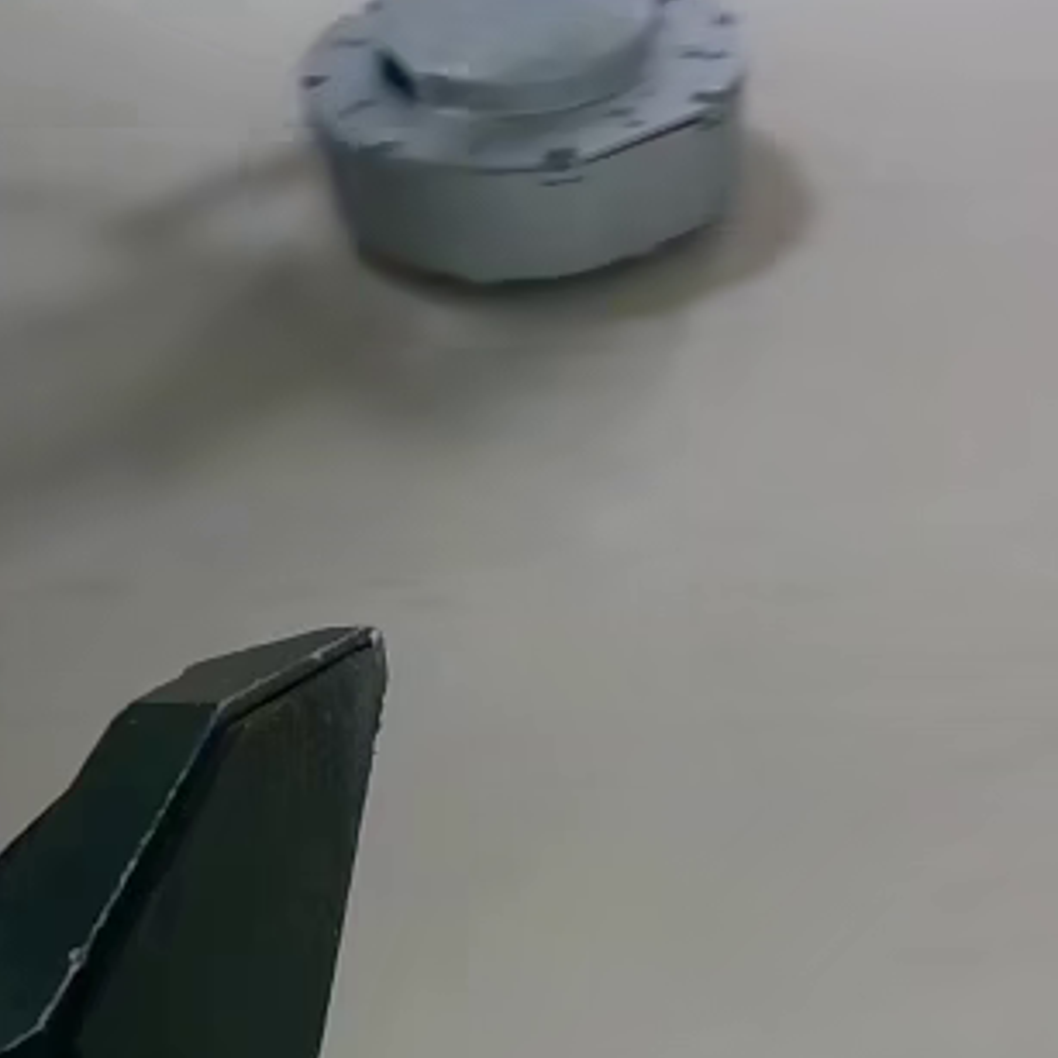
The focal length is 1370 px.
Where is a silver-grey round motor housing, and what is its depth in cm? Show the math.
Position in the image: (525, 118)
Opposite edges: (326, 149), (742, 89)
Size in pixels = √((742 - 326)² + (149 - 89)²) = 420 px
Real size ≈ 8.9 cm
Distance = focal length · real size / size in pixels = 1370 · 8.9 / 420 = 29.0 cm
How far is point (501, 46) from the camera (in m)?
0.285
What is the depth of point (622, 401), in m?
0.262
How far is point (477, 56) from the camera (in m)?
0.281
